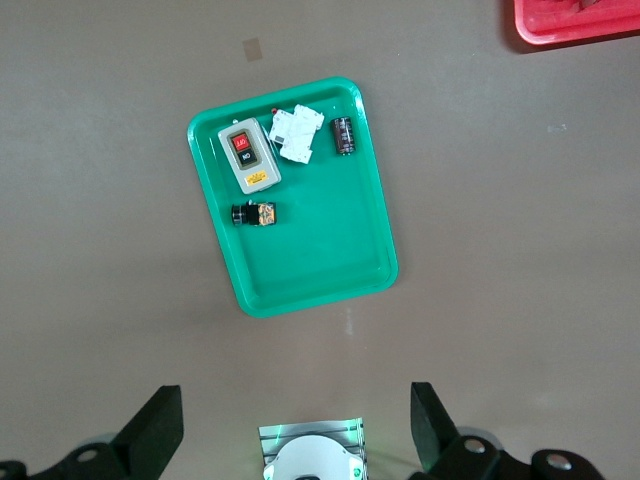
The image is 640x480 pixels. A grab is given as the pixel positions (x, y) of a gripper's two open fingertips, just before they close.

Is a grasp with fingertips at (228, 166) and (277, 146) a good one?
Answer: Yes

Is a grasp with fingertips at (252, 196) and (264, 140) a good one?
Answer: No

